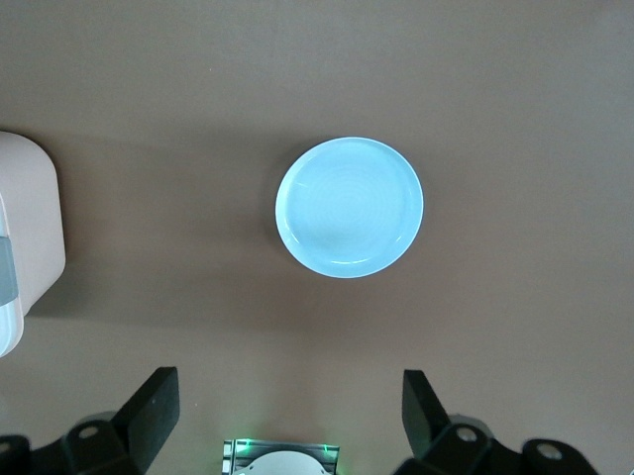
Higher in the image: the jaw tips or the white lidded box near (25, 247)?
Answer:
the white lidded box near (25, 247)
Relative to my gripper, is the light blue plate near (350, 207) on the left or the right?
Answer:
right
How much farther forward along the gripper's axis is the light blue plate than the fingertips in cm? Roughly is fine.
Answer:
34
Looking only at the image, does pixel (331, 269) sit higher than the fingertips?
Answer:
yes
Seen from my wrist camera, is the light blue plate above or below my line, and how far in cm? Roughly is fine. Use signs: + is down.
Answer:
-6
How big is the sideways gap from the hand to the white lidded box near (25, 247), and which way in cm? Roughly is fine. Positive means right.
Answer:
-29
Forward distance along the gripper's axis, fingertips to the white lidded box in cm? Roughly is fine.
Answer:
23
